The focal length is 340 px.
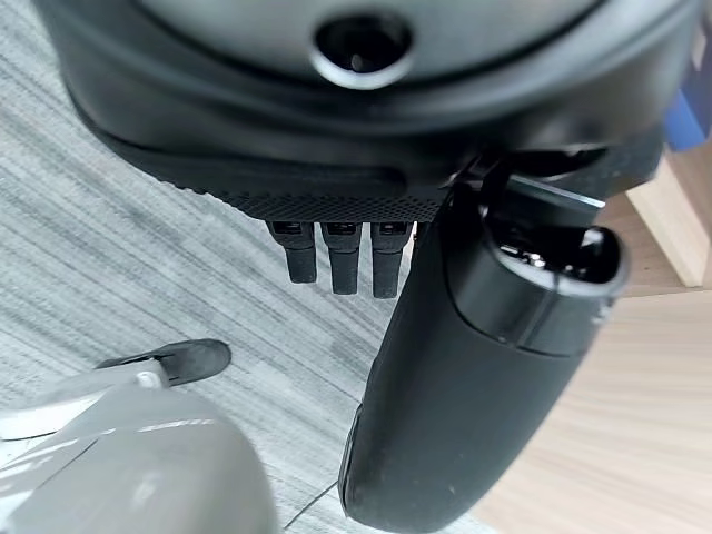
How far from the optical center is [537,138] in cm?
5.1

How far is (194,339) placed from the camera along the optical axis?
0.56 m

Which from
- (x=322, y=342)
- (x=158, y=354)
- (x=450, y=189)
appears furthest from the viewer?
(x=322, y=342)

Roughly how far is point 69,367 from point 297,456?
15.40 inches

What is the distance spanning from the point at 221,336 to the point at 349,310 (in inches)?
9.87

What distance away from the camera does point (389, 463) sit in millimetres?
81

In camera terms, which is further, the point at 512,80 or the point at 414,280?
the point at 414,280

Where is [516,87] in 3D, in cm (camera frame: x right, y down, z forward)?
(1.9, -2.5, 4.4)

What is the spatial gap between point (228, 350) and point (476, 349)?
0.60 metres

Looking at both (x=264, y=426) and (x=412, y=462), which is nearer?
(x=412, y=462)

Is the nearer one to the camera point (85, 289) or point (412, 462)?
point (412, 462)

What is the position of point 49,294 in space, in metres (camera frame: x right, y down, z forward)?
(-0.456, 0.020, 0.475)

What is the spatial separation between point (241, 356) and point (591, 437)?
57.7cm

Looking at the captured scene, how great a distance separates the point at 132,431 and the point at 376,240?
147mm

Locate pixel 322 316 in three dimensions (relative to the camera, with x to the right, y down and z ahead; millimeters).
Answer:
(-101, 74, 680)

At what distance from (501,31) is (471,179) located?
0.94 inches

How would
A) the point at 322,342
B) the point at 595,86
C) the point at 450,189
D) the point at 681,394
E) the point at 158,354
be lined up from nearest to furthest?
the point at 595,86
the point at 450,189
the point at 681,394
the point at 158,354
the point at 322,342

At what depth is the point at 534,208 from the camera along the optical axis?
0.06 meters

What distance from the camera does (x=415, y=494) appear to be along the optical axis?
0.08m

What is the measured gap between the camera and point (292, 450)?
2.080 feet

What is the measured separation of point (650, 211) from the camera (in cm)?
45.3

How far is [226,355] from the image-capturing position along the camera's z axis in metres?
0.58

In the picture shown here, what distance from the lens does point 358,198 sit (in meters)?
0.07
